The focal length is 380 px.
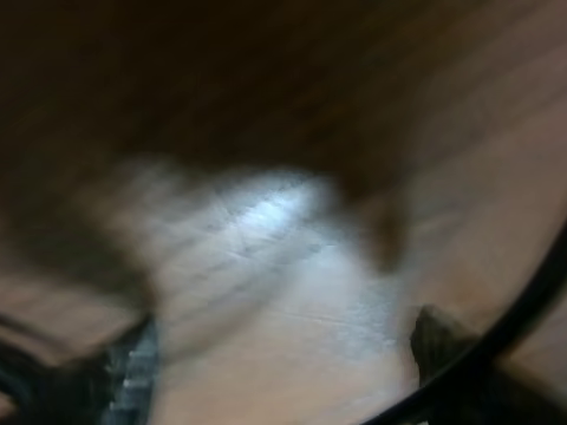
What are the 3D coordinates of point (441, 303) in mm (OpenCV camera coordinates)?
(49, 28, 119)

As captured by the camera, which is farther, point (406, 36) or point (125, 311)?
point (125, 311)

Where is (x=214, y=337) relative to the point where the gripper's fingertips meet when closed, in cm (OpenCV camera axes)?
(-1.9, 0.2, 1.7)

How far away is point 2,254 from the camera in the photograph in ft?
0.28

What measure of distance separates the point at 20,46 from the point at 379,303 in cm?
10.5

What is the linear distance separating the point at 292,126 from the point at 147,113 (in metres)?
0.03

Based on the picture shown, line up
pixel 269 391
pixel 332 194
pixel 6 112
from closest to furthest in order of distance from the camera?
1. pixel 6 112
2. pixel 332 194
3. pixel 269 391

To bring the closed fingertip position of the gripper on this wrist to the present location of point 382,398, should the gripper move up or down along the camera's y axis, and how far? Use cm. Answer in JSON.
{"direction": "down", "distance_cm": 3.8}

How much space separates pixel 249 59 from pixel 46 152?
0.04 metres

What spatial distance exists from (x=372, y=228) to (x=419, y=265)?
2.2cm

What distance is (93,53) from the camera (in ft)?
0.21

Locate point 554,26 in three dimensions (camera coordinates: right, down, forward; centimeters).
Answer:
(5.3, -3.6, 7.4)

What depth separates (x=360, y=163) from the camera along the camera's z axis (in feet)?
0.28

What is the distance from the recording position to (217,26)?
2.56 inches

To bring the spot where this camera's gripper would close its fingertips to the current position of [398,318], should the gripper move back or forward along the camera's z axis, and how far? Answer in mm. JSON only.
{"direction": "forward", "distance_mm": 25}

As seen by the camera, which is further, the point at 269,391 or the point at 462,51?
the point at 269,391

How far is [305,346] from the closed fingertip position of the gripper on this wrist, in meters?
0.03

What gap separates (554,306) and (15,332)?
165 mm

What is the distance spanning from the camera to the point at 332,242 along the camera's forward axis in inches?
3.85

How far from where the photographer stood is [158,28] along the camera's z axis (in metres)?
0.06

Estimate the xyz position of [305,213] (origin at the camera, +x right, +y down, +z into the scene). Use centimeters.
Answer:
(0.5, 0.0, 9.1)

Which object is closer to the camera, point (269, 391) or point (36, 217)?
point (36, 217)

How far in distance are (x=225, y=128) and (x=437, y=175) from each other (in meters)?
0.05

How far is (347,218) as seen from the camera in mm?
94

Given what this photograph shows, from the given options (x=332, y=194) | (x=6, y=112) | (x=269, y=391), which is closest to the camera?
(x=6, y=112)

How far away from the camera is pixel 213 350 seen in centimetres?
11.5

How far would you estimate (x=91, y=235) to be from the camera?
0.09 m
